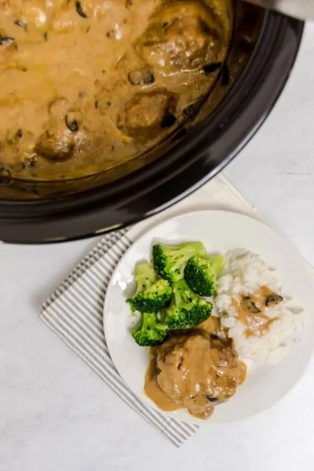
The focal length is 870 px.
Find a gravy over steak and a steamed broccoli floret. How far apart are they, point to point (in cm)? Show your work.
Gravy over steak: at (195, 370), depth ≈ 106.5 cm
Steamed broccoli floret: at (174, 259), depth ≈ 106.5 cm
Difference in the image plane ≈ 13.9 cm
Depth difference = 106.5 - 106.5 = 0.0 cm
Total distance = sqrt(difference in the image plane^2 + depth difference^2) = sqrt(13.9^2 + 0.0^2) = 13.9 cm
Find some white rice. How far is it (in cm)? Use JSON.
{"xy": [247, 283], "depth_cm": 106.9}
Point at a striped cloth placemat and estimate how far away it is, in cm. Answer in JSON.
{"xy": [92, 290], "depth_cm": 108.5}
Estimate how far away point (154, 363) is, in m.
1.10
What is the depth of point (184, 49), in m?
0.88
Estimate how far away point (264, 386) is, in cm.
109.4
